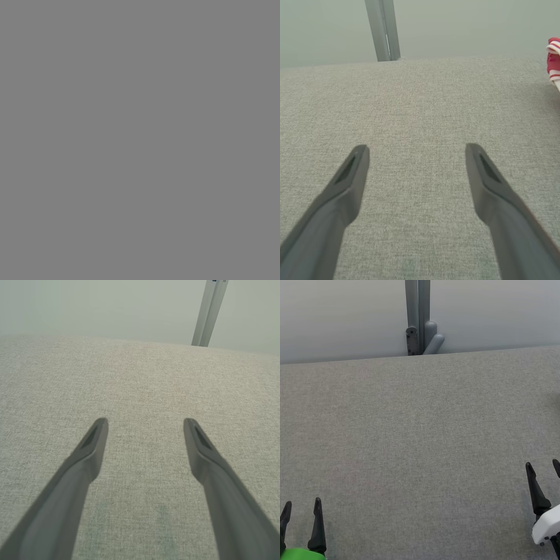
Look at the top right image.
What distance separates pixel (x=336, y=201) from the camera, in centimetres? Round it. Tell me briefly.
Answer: Pixel (x=336, y=201) lies at roughly 8 cm from the camera.
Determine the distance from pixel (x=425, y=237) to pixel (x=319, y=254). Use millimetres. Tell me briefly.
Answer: Measured in 3D, the distance from pixel (x=425, y=237) to pixel (x=319, y=254) is 114 mm.
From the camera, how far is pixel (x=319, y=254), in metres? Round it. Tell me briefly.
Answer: The camera sees pixel (x=319, y=254) at a depth of 0.06 m.
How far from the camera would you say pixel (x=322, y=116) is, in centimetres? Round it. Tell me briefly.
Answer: The distance between the lens and pixel (x=322, y=116) is 28 cm.
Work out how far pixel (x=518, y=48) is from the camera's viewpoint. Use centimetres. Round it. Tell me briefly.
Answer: Pixel (x=518, y=48) has a depth from the camera of 68 cm.
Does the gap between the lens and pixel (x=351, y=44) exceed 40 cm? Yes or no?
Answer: Yes
